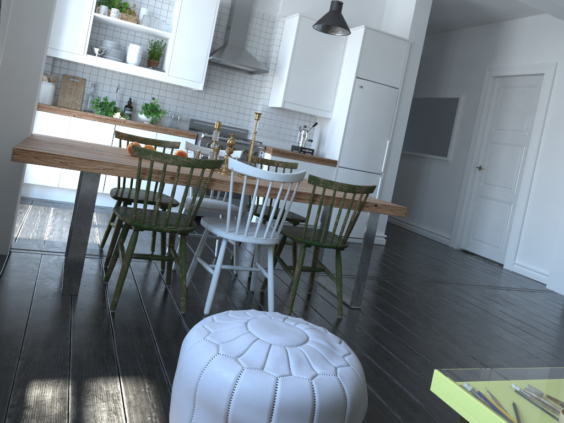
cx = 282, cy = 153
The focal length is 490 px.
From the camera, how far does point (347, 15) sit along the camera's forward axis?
5939 millimetres

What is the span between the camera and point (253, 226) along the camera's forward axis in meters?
2.91

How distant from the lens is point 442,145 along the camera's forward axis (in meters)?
7.07

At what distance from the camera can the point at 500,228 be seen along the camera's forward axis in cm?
600

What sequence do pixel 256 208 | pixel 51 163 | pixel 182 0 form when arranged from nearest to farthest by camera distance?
1. pixel 51 163
2. pixel 256 208
3. pixel 182 0

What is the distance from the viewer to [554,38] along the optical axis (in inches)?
224

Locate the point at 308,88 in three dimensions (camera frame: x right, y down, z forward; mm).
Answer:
(298, -729, 5416)

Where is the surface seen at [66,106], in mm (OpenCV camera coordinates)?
(-2187, -483, 4920)

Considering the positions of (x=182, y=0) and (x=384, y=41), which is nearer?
(x=182, y=0)

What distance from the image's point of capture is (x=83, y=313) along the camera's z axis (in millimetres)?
2286

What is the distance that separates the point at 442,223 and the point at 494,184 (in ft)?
3.23

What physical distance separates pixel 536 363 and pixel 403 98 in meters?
3.38

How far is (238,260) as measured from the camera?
338 centimetres

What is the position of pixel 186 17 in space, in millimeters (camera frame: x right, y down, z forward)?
(-977, -1394, 4958)

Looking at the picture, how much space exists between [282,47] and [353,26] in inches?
40.7

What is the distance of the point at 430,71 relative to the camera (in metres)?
7.61

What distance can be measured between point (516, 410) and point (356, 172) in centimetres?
481

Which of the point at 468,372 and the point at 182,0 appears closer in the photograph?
the point at 182,0

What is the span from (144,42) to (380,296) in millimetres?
3527

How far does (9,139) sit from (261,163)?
5.77 feet

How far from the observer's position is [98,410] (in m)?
1.59

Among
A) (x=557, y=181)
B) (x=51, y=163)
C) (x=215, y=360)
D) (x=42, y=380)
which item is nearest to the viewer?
(x=215, y=360)

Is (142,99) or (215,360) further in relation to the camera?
(142,99)
